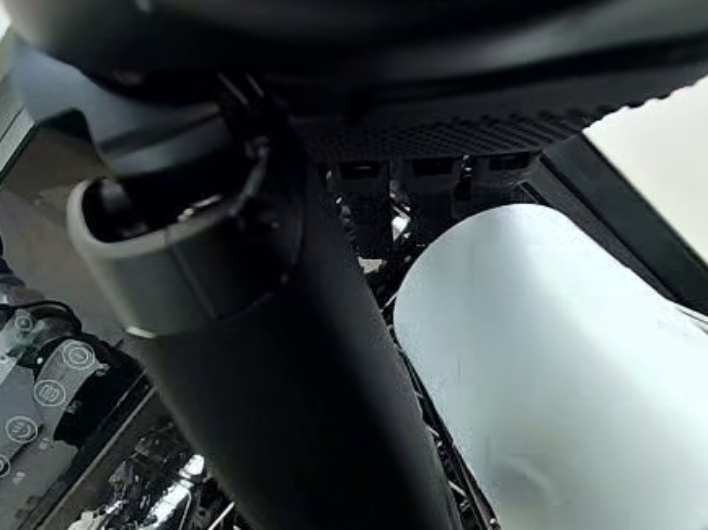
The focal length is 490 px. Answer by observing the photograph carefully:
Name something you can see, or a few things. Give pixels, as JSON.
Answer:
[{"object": "smooth white cup", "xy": [615, 442]}]

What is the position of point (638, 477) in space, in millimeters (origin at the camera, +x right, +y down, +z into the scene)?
(53, 40, 89)

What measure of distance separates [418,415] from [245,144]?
0.173 feet

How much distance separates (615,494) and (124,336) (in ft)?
0.71

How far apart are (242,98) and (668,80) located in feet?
0.14

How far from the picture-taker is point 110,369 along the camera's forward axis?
0.24 meters

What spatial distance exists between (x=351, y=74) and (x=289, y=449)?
0.152 ft

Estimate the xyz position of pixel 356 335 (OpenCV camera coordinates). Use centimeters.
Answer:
(0.0, 1.0, 6.6)

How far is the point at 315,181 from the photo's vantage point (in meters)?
0.06

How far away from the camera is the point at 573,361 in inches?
4.08

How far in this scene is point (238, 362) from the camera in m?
0.06

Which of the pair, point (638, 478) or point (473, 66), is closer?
point (473, 66)

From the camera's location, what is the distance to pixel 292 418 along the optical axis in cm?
6.2

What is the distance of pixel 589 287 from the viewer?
115mm

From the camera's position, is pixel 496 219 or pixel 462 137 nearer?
pixel 462 137

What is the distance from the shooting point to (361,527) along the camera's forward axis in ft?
0.24

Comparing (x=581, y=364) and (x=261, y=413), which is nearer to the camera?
(x=261, y=413)

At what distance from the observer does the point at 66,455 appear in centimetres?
24.8
